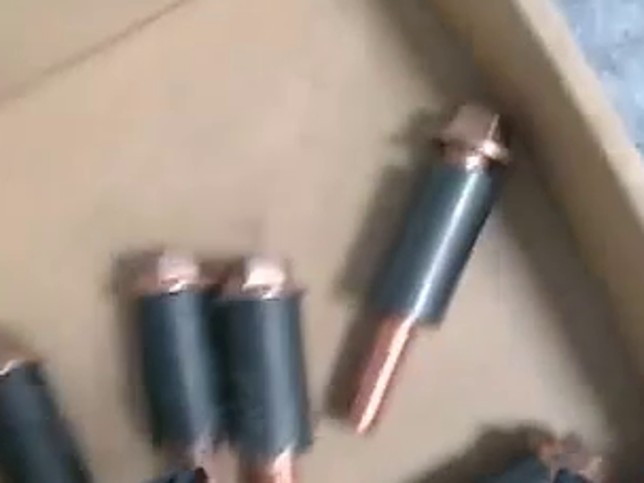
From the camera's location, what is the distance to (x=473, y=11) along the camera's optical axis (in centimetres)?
21.3

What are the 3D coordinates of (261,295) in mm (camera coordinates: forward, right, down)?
(209, -13, 12)

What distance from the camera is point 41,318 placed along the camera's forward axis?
22.8cm

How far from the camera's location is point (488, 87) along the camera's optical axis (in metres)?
0.23

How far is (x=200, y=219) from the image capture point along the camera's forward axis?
9.02 inches

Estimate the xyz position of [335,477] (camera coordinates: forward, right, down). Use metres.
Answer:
(0.216, 0.003, 0.054)

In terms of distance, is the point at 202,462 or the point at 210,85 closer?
the point at 202,462

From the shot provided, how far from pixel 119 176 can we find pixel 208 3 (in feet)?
0.16

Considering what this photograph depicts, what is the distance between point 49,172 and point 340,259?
0.07 meters

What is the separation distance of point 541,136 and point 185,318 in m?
0.09

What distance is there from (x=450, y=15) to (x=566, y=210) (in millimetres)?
53

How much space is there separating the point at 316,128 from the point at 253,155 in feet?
0.05

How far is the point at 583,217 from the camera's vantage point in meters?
0.21

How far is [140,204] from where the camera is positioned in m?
0.23

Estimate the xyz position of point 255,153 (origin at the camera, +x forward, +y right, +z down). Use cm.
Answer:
(23.1, -1.6, -2.1)

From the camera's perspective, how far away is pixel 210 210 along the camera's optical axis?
0.23 m

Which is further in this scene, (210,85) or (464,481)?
(210,85)

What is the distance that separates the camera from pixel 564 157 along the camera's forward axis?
0.670ft

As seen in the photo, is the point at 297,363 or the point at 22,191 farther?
the point at 22,191

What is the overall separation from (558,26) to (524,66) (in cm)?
1.4

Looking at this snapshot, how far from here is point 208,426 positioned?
0.21m
